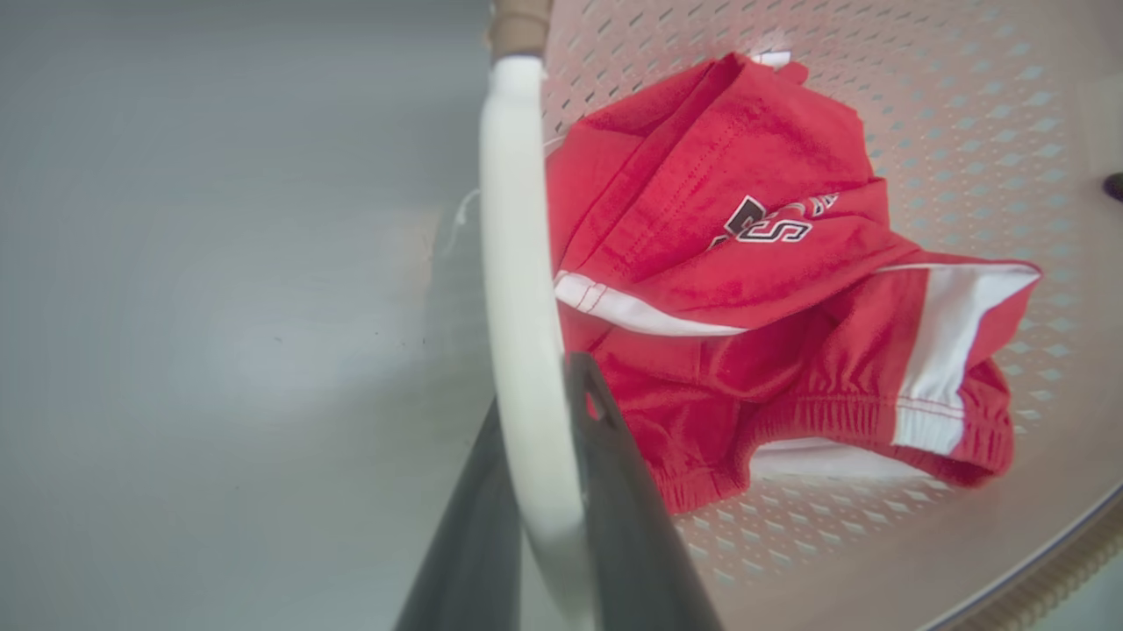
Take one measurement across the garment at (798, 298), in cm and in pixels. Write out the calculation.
Actual size ~ 15.7 cm
Endpoints: (778, 72), (811, 436)
Size in the image = sqrt((811 - 778)**2 + (436 - 72)**2) = 365 px
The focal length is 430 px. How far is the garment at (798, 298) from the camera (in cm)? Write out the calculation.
Depth = focal length * actual size / size in the image = 430 * 15.7 / 365 = 18.5 cm
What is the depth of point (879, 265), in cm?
18.2
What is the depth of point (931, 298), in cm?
16.9
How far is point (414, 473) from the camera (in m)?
0.237
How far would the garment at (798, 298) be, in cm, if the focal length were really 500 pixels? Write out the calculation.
Depth = focal length * actual size / size in the image = 500 * 15.7 / 365 = 21.5 cm
